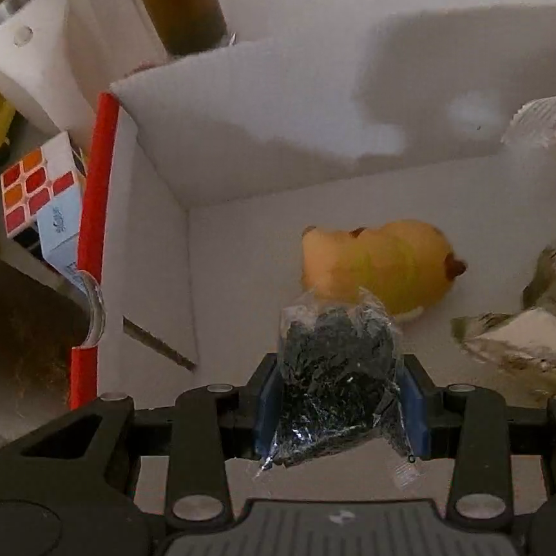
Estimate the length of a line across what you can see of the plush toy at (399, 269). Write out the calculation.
Real span ≈ 7.6 cm
Edges: (302, 277), (466, 265)
Span in pixels = √((466 - 302)² + (277 - 265)²) = 164 px
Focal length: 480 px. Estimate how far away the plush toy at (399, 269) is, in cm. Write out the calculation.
Depth = focal length · real span / span in pixels = 480 · 7.6 / 164 = 22.2 cm
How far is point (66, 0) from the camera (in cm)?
24.2
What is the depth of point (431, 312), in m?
0.244
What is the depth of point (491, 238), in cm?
25.9
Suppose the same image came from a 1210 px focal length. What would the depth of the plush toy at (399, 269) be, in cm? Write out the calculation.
Depth = focal length · real span / span in pixels = 1210 · 7.6 / 164 = 56.1 cm
